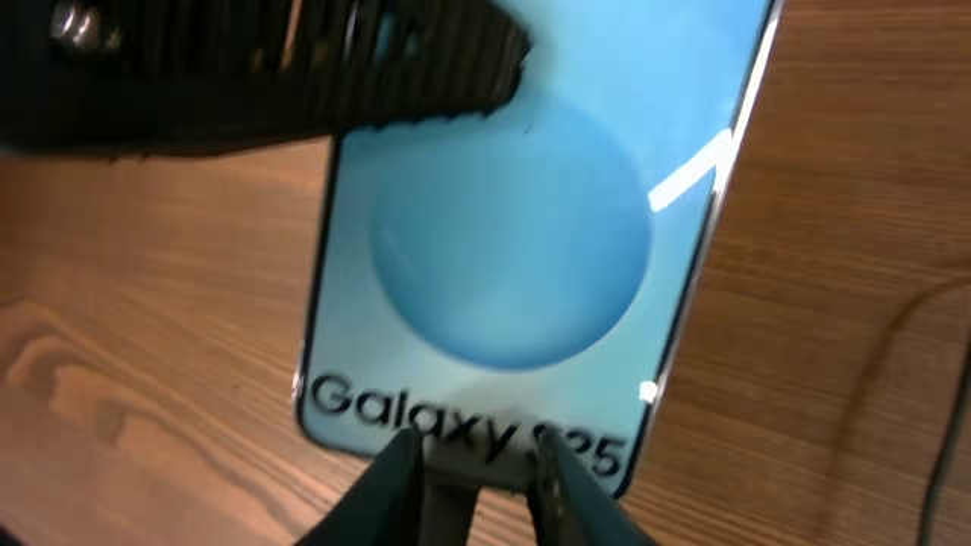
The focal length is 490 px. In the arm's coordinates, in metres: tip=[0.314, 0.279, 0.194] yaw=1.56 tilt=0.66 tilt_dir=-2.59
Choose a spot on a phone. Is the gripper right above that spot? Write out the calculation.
Phone: pixel (518, 225)
Going straight down, the gripper lands at: (479, 452)
Gap right in the picture ≈ 0.011 m
Gap up in the picture ≈ 0.042 m
Picture right, in the arm's axes = (cos(yaw), sin(yaw)) = (cos(1.56), sin(1.56)) = (0.011, 1.000)
Picture up, in the arm's axes = (-sin(yaw), cos(yaw)) = (-1.000, 0.011)
Move = gap right × picture right + gap up × picture up = 0.011 × (0.011, 1.000) + 0.042 × (-1.000, 0.011) = (-0.042, 0.011) m
New position = tip + move = (0.314, 0.279) + (-0.042, 0.011) = (0.272, 0.290) m
Length of the move = √((-0.042)² + 0.011²) = 0.043 m
Lined up (within 0.02 m)? 0.043 ≥ 0.02, so no
